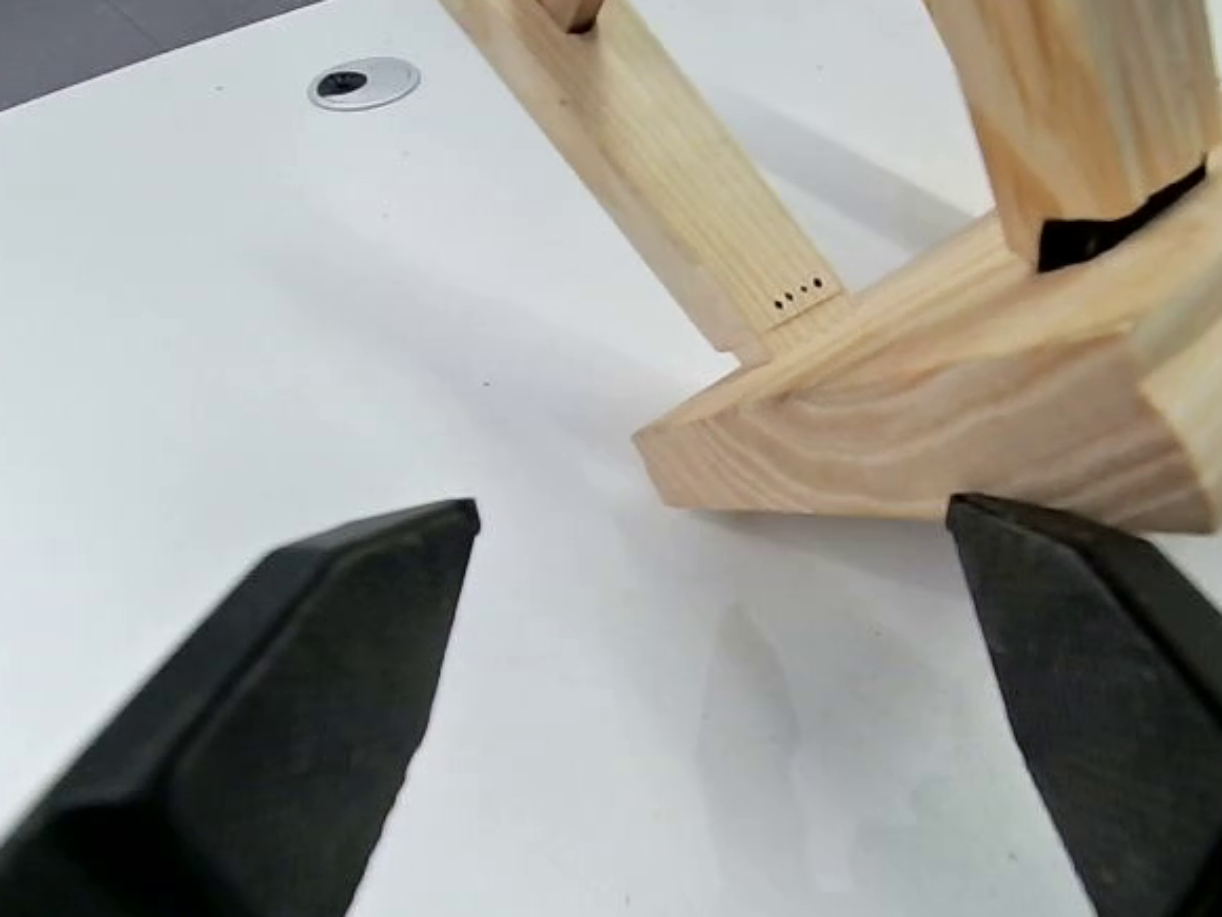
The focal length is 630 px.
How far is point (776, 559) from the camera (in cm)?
19.3
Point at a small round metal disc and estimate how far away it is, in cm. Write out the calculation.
Pixel: (373, 83)
Endpoints: (311, 95), (418, 73)
Span in pixels = √((418 - 311)² + (95 - 73)²) = 109 px
True span ≈ 5.9 cm
Depth = focal length × true span / span in pixels = 630 × 5.9 / 109 = 34.1 cm
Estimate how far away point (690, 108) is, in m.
0.179
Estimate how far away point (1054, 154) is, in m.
0.088
